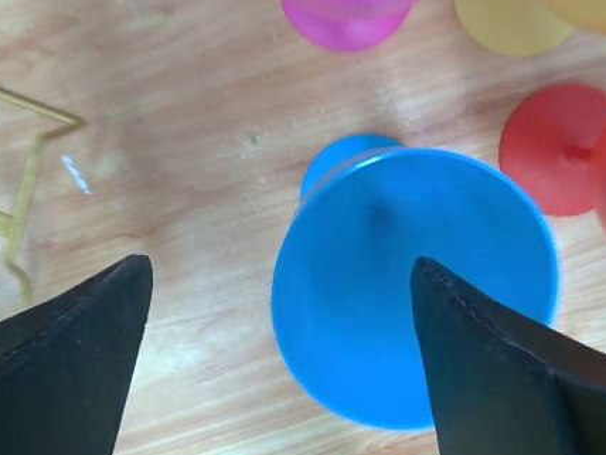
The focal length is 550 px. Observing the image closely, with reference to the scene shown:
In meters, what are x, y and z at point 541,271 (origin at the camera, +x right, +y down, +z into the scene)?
(0.072, 0.013, 0.167)

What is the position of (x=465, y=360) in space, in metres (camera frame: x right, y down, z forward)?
(0.031, 0.025, 0.106)

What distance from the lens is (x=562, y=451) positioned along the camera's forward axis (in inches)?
2.64

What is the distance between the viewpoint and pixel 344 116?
31.0 cm

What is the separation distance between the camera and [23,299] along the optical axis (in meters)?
0.340

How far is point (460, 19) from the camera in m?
0.294

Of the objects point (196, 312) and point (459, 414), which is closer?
point (459, 414)

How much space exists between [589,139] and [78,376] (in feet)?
0.962

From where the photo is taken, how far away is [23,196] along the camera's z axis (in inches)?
12.64

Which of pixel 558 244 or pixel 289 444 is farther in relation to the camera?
pixel 289 444

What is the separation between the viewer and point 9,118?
31.9cm

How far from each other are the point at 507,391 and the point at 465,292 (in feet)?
0.113

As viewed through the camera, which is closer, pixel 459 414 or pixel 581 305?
pixel 459 414

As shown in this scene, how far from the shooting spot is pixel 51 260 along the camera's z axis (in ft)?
1.100

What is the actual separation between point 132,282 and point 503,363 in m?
0.089

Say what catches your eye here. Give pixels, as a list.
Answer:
- blue wine glass (364, 289)

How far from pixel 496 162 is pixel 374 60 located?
0.296 ft

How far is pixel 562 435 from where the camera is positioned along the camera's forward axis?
67 mm
